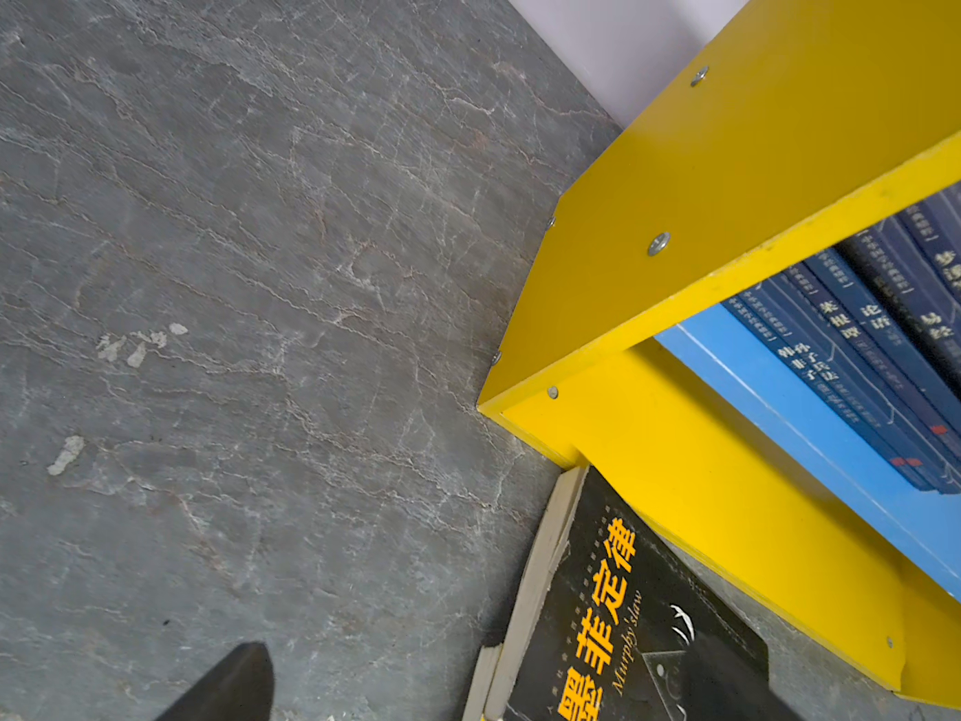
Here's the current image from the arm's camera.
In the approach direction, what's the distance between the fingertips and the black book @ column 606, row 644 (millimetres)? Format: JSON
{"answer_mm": 119}
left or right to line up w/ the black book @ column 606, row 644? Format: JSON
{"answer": "right"}
